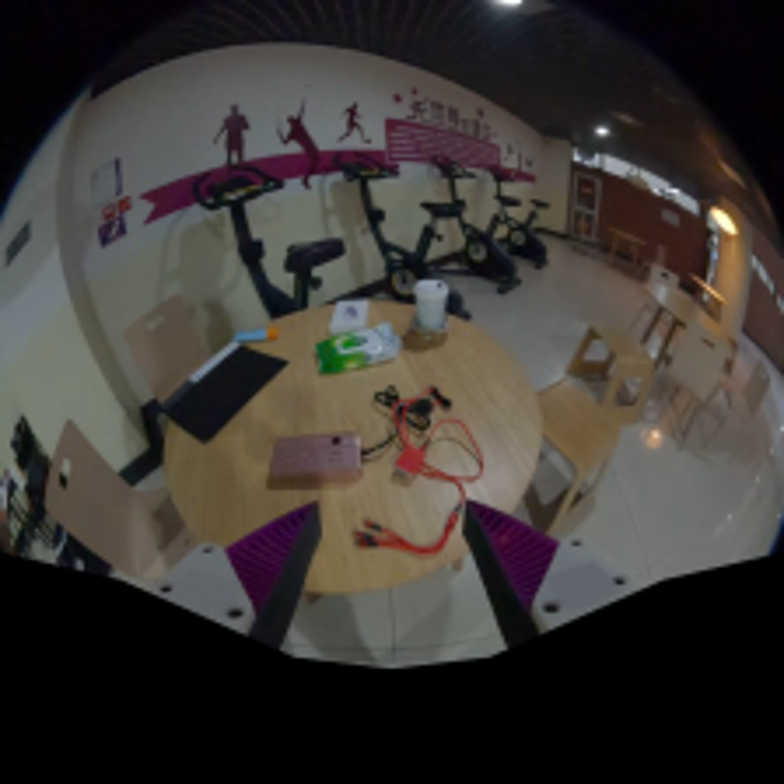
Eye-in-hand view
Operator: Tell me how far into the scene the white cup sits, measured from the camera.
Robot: 755 mm
